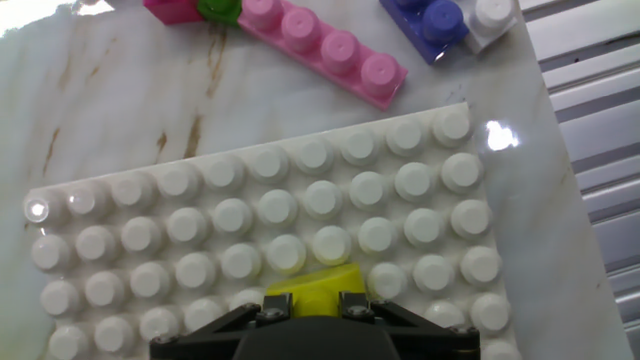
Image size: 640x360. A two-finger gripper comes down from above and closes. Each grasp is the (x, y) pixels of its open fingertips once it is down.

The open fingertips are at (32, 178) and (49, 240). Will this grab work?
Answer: Yes

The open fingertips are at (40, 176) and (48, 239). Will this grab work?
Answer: Yes

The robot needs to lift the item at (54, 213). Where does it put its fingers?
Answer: [[35, 167], [55, 248]]

